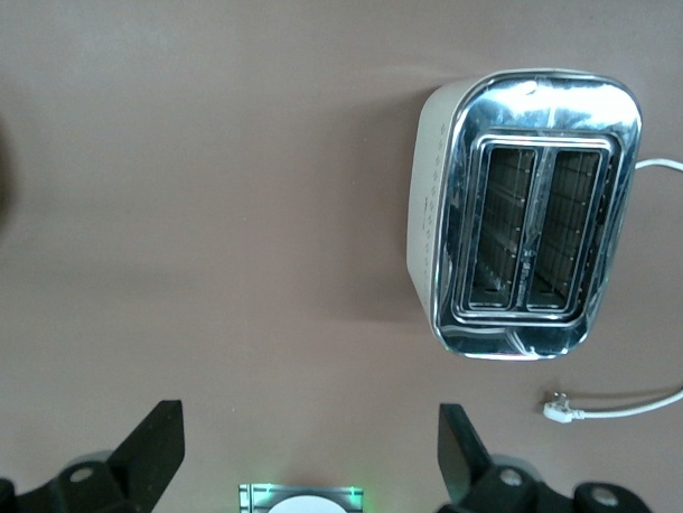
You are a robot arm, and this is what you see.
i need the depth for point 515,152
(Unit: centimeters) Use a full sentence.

The estimated depth of point 515,152 from the camera is 36.6cm.

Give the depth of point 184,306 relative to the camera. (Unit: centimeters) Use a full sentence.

Point 184,306 lies at roughly 57.6cm from the camera.

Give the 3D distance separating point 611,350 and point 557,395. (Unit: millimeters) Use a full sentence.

The Euclidean distance from point 611,350 to point 557,395 measures 100mm.

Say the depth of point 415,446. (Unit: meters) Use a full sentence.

From the lens, point 415,446 is about 0.653m away.

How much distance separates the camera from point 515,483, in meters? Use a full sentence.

Point 515,483 sits 0.101m from the camera.

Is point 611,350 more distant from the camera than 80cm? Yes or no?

no

